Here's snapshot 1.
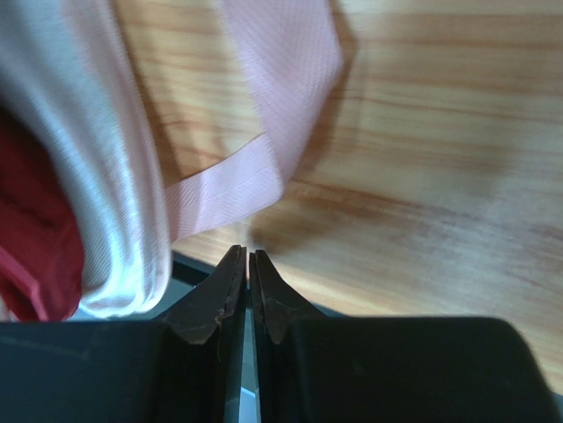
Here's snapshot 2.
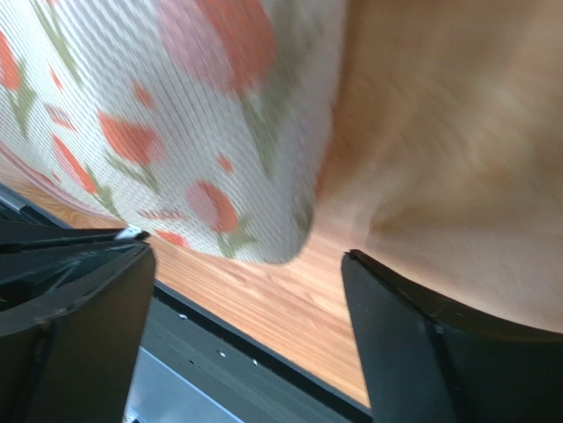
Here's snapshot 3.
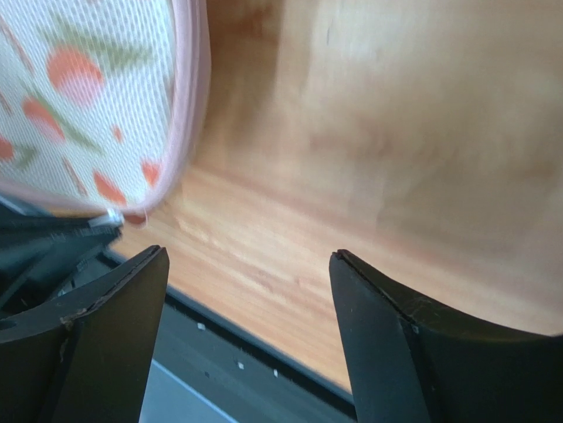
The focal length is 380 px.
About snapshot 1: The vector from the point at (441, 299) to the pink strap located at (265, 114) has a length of eighty-three millimetres.
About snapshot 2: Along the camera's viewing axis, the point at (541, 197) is one hundred fourteen millimetres out.
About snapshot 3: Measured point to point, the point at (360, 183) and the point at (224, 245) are one hundred five millimetres apart.
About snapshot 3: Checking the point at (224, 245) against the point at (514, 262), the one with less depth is the point at (514, 262).
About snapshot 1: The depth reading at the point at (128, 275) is one hundred forty-seven millimetres.
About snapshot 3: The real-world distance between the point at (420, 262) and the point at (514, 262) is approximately thirty-three millimetres.
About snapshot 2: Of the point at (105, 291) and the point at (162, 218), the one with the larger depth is the point at (162, 218).
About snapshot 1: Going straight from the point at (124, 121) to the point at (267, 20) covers fifty-eight millimetres.
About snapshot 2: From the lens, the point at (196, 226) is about one hundred forty-six millimetres away.
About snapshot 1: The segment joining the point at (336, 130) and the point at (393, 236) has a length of thirty-nine millimetres.
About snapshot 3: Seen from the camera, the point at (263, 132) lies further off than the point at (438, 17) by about fifty-seven millimetres.
